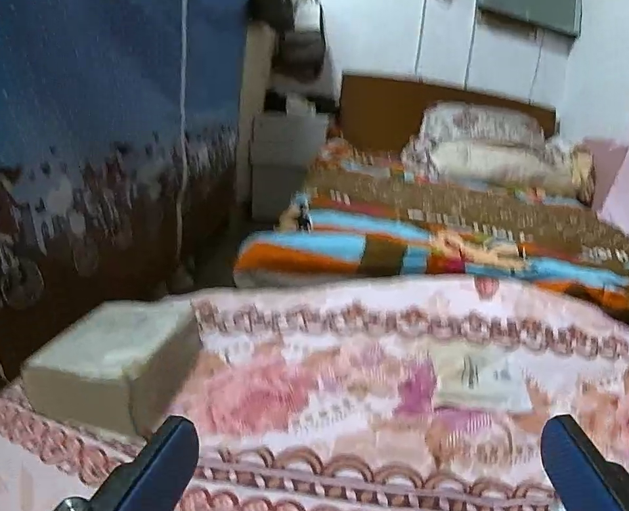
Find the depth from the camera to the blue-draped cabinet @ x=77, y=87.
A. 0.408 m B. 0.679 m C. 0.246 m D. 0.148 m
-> B.
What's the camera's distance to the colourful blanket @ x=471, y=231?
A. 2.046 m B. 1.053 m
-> B.
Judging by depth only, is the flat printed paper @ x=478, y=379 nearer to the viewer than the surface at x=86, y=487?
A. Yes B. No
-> B.
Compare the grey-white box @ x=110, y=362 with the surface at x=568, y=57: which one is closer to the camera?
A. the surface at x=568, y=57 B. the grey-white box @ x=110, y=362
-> B.
